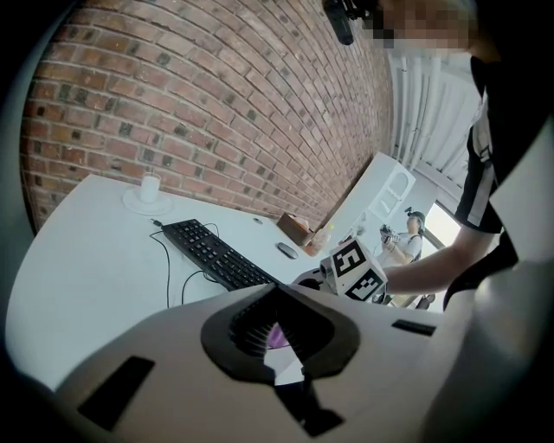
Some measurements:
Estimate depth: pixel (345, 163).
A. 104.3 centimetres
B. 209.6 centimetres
A.
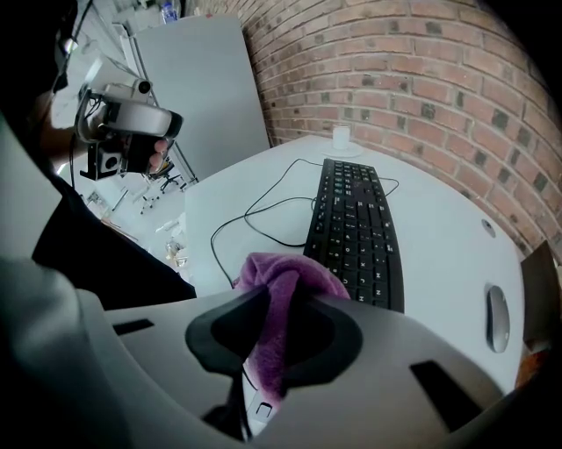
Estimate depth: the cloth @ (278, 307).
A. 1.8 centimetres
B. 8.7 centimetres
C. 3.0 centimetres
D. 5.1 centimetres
B.
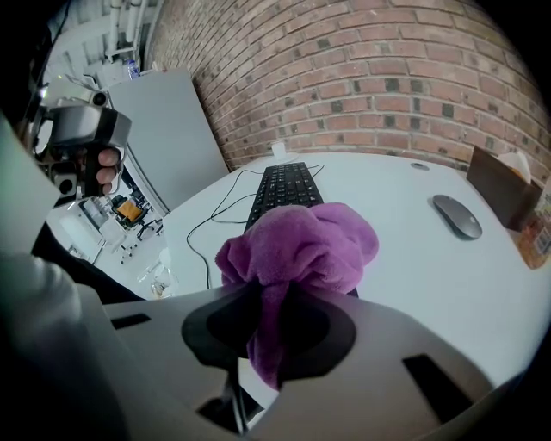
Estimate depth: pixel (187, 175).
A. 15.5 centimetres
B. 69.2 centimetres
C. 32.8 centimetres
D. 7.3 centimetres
B.
